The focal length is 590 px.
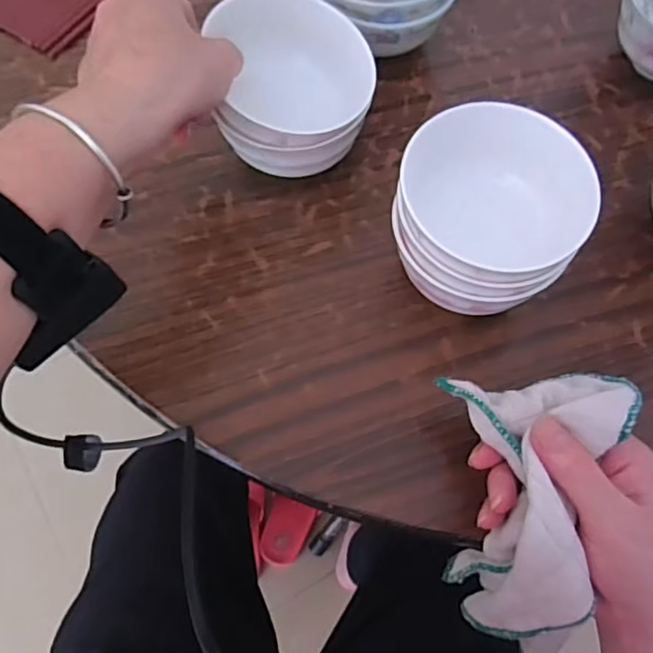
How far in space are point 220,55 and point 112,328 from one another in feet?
0.574

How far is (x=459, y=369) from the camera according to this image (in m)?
0.371

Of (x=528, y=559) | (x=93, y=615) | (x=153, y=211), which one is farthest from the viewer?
(x=93, y=615)

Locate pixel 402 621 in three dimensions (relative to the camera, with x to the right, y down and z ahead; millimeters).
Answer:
(72, 276, 530)

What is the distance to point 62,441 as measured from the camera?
1.219ft

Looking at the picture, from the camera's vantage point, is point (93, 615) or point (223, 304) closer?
point (223, 304)

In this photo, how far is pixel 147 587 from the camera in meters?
0.526

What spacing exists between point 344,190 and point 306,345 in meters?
0.122

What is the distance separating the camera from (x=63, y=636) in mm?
510

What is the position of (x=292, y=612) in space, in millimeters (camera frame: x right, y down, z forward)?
(-52, 476, 955)

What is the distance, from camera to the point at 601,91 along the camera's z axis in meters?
0.475

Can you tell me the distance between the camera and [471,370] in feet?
1.214

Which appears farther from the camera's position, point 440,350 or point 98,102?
point 440,350

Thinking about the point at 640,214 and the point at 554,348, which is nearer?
the point at 554,348

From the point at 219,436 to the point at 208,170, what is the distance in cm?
19.8

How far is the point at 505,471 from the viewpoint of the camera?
0.988 ft

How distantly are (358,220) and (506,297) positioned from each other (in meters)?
0.131

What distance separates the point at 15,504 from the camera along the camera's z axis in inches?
39.77

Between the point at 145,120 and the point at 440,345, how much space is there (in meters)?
0.210

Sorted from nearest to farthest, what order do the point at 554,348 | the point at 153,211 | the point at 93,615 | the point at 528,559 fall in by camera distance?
the point at 528,559, the point at 554,348, the point at 153,211, the point at 93,615

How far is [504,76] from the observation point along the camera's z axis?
1.580ft

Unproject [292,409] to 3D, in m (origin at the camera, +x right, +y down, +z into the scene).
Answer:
(-0.019, 0.052, 0.359)

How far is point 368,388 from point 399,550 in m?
0.265
